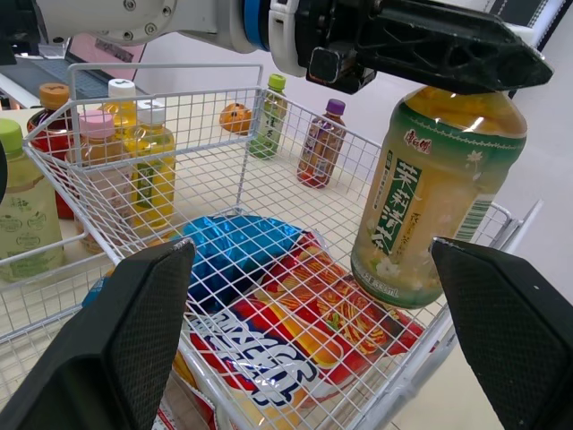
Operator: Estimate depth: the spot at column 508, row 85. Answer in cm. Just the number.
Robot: 11.9
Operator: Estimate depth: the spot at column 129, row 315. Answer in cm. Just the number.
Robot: 6.1
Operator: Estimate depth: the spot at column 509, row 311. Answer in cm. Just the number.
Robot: 6.9
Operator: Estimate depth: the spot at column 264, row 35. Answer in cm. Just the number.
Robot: 18.0
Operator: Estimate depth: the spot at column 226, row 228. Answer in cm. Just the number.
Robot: 32.0
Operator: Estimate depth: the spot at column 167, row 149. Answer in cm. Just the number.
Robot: 38.2
